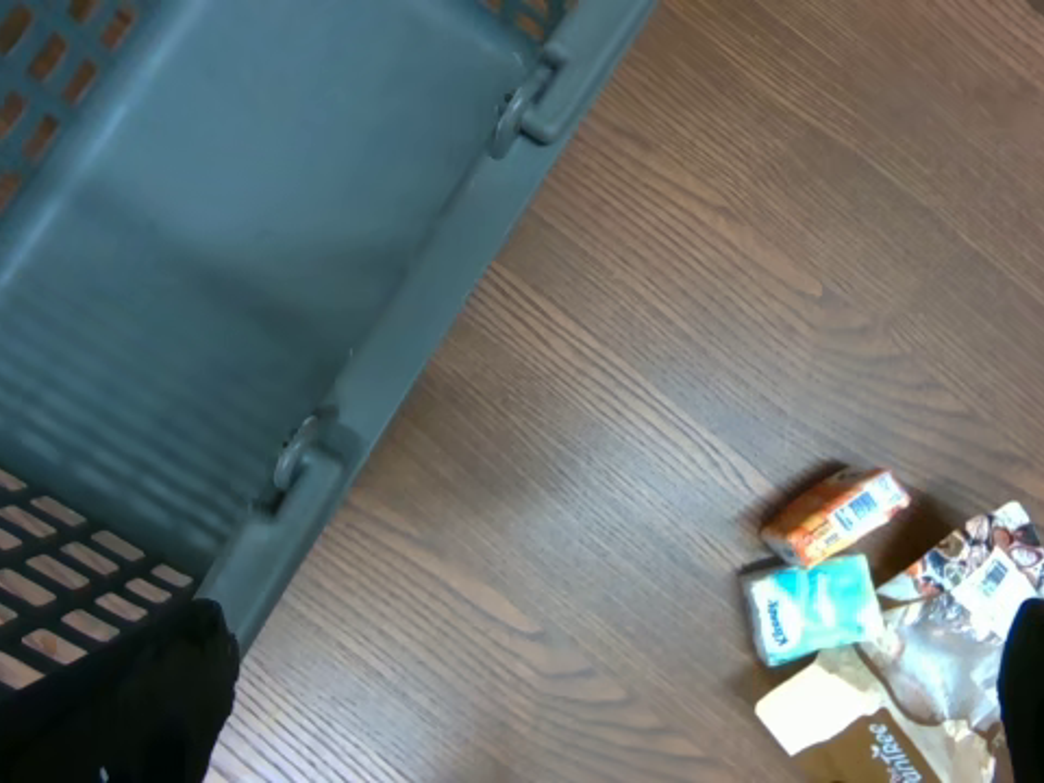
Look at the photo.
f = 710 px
Prompt: Does a 3 in opening suffice to grasp the green packet across its width?
a: Yes
b: No
Response: a

Prompt: How far apart, point to point, are the basket at pixel (214, 183) and the green packet at pixel (812, 605)?
a: 17 in
b: 45 in
c: 28 in
d: 10 in
Response: a

Prompt: I'd like the real length of the green packet, please.
a: 7 in
b: 4 in
c: 3 in
Response: c

